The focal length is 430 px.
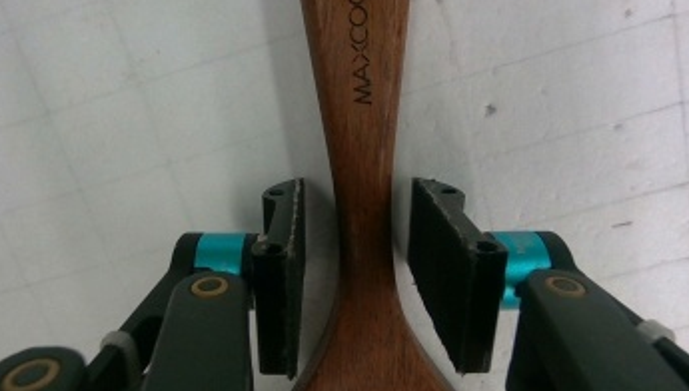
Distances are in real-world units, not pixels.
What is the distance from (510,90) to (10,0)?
0.11 m

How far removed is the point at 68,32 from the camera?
0.09m

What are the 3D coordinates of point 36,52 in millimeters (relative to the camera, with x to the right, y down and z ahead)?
(-69, -32, 92)

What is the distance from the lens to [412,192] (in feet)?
0.31

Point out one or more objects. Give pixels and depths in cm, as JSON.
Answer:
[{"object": "brown wooden spoon", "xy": [366, 58], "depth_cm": 7.8}]

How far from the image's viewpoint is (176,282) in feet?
0.22

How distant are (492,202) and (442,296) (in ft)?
0.13

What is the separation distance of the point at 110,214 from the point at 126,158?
15 millimetres

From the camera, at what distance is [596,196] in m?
0.11

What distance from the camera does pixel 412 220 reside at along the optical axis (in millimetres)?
93

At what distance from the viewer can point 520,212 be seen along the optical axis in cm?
10.8

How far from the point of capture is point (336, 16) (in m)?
0.08

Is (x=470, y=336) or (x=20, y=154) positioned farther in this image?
(x=20, y=154)

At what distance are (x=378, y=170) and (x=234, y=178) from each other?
0.120 ft

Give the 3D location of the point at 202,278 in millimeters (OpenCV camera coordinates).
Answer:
(-21, 12, 63)

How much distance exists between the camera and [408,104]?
0.328 feet

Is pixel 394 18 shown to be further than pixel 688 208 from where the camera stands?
No

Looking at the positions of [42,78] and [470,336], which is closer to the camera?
[470,336]
